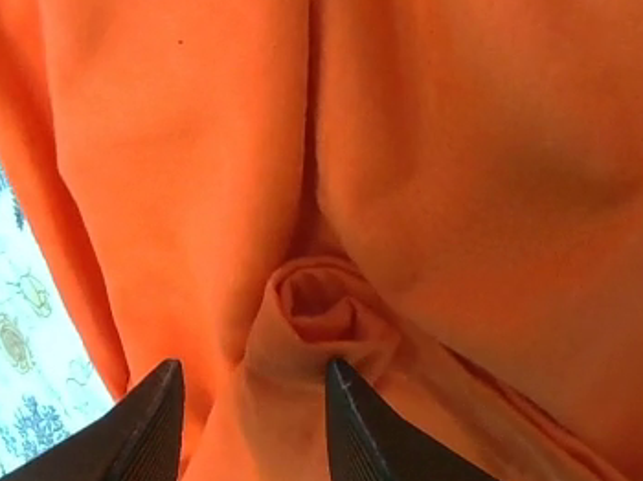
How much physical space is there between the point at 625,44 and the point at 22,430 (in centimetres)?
28.3

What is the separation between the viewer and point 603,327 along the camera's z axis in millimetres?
116

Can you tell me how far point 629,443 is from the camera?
0.122 meters

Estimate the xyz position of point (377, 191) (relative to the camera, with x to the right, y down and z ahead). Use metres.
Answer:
(0.010, -0.008, 0.128)

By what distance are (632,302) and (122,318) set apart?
12.3cm

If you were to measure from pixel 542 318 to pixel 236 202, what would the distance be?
5.8 centimetres

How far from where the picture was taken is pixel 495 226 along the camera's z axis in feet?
0.405

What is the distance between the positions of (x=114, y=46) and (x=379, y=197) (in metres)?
0.055

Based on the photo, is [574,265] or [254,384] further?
[254,384]

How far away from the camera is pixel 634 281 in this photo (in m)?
0.113

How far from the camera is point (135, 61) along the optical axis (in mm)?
131

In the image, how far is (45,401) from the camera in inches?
10.97

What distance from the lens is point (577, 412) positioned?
0.122 metres

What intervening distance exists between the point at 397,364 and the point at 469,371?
1.7cm

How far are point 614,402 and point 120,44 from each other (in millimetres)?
105

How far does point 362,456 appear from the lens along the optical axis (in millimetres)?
97

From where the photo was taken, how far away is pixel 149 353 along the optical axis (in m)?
0.185

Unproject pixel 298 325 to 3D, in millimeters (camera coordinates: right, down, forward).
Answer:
(-5, 16, 139)

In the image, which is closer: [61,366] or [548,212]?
[548,212]

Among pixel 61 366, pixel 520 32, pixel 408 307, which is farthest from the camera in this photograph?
pixel 61 366

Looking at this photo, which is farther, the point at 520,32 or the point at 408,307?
the point at 408,307

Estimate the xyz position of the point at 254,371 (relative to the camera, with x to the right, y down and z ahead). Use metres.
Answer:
(-0.014, 0.027, 0.149)

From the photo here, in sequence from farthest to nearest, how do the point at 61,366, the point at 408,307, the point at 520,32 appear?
1. the point at 61,366
2. the point at 408,307
3. the point at 520,32
